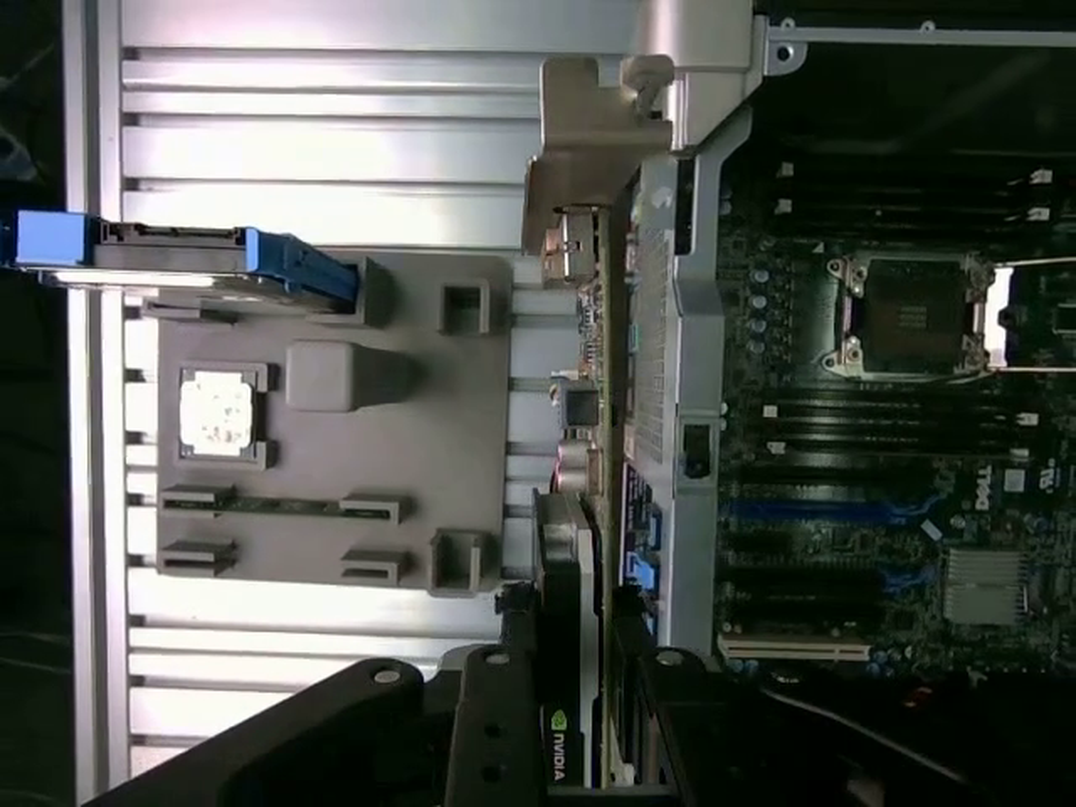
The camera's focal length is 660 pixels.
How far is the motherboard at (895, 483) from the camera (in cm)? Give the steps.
Real span ≈ 30.7 cm
Edges: (895, 158), (895, 675)
Apparent span = 675 - 158 = 517 px
Distance from the camera = focal length · real span / apparent span = 660 · 30.7 / 517 = 39.2 cm
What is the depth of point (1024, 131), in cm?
34.3
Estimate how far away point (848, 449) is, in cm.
39.1
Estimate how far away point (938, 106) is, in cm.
31.0
